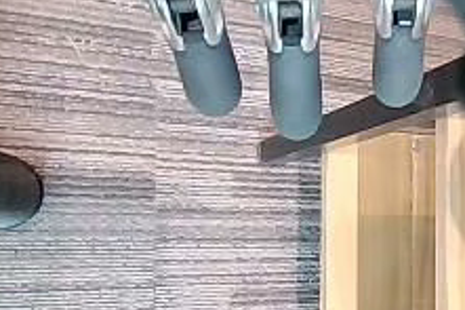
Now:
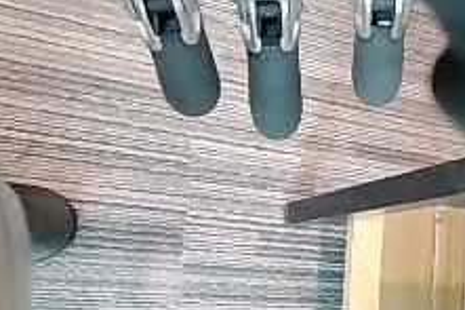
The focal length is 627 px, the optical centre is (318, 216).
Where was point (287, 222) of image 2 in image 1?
[261, 161]
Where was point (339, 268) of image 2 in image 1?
[317, 206]
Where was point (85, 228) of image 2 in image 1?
[51, 177]
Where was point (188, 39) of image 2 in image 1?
moved
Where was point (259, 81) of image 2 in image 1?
moved
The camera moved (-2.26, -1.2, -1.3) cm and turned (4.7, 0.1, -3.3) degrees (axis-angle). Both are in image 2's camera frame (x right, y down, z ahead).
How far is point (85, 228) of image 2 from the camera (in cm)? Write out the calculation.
In image 1: (51, 177)
Lens distortion: small
Without the rotation = (51, 177) rotated by (-4.7, -0.1, 3.3) degrees = (52, 213)
Shift in x = 52 - 85 = -33 px
Pixels from centre = 52 - 318 = -266 px
Depth = (focal length · move right - pixels from centre · move ahead) / shift = (627 · (-2.26) - (-266) · (-1.3)) / (-33) = (-1417.02 - 345.8) / (-33) = -1762.82 / (-33) = 53.4 cm
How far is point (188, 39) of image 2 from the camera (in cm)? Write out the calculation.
In image 1: it moved, so can't triangulate
Depth ≈ 12.7 cm
